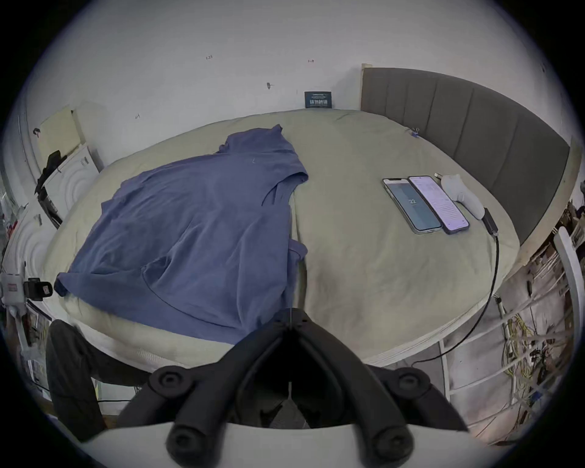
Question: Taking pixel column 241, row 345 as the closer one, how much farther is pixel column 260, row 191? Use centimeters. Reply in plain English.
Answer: Taking pixel column 241, row 345 as the reference, pixel column 260, row 191 is farther away by 24.0 centimeters.

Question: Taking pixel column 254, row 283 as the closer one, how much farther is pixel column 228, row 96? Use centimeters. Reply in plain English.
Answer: Taking pixel column 254, row 283 as the reference, pixel column 228, row 96 is farther away by 62.0 centimeters.

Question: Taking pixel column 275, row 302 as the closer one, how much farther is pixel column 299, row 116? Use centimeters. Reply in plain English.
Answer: Taking pixel column 275, row 302 as the reference, pixel column 299, row 116 is farther away by 53.3 centimeters.

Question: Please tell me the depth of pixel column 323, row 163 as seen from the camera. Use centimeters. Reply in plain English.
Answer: The distance from the camera to pixel column 323, row 163 is 36.2 centimeters.

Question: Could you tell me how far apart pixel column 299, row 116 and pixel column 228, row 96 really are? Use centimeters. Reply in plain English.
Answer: Pixel column 299, row 116 and pixel column 228, row 96 sit about 53.1 centimeters from each other.

